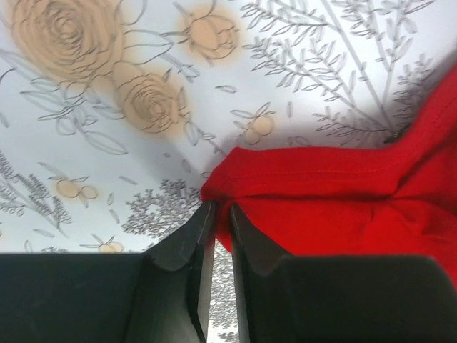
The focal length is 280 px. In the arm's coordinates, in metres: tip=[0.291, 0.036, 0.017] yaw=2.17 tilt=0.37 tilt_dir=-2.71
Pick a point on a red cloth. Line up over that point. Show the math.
Red cloth: pixel (321, 201)
Going straight down, the gripper lands at: (220, 208)
Offset right in the picture ≈ 0.050 m
Offset up in the picture ≈ 0.008 m
Picture right, in the arm's axes = (cos(yaw), sin(yaw)) = (cos(2.17), sin(2.17)) = (-0.564, 0.826)
Picture up, in the arm's axes = (-sin(yaw), cos(yaw)) = (-0.826, -0.564)
Move = offset right · picture right + offset up · picture up = 0.050 · (-0.564, 0.826) + 0.008 · (-0.826, -0.564) = (-0.035, 0.037) m
Target = tip + move = (0.291, 0.036) + (-0.035, 0.037) = (0.256, 0.073) m
Length of the move = √((-0.035)² + 0.037²) = 0.051 m
Already lined up (within 0.02 m)? 0.051 ≥ 0.02, so no
